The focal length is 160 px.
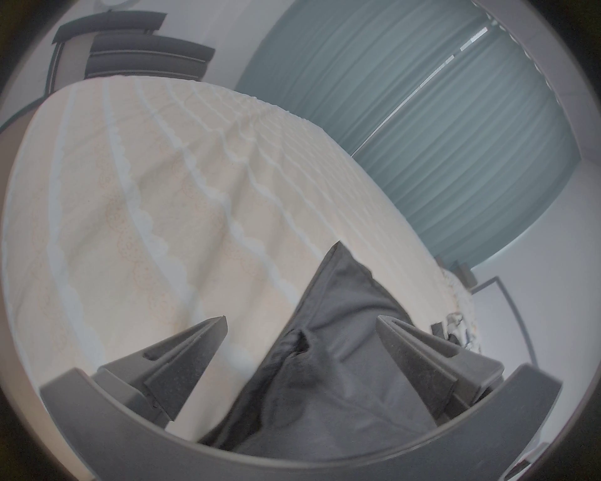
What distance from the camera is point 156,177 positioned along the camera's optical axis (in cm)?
11.7

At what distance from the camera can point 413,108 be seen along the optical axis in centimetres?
89.6

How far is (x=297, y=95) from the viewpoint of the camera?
4.085 feet

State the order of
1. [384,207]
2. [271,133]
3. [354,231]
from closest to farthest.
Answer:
1. [354,231]
2. [271,133]
3. [384,207]

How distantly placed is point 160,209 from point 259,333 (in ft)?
0.44

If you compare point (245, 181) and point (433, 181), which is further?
point (433, 181)

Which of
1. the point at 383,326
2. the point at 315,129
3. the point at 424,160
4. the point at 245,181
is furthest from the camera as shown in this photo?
the point at 424,160

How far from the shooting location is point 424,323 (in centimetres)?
33.1

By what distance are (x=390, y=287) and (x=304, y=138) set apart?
0.58 m

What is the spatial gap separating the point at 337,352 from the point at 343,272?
105 mm

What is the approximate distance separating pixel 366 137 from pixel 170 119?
4.831 ft

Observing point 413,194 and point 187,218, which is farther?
point 413,194

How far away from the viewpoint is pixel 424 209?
1267 mm

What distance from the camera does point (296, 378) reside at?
0.335ft

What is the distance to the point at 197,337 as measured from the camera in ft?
0.20

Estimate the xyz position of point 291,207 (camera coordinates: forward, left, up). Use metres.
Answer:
(0.240, 0.012, 0.051)

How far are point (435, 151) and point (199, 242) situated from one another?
1662mm

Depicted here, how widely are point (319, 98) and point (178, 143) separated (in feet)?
5.24

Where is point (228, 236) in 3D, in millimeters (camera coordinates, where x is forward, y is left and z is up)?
(149, 68, 5)

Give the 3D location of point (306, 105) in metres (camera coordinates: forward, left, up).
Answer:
(1.260, -0.065, 1.293)

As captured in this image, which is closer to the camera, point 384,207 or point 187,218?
point 187,218

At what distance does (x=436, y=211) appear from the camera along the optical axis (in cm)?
121.9

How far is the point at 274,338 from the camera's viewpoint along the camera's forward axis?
122mm
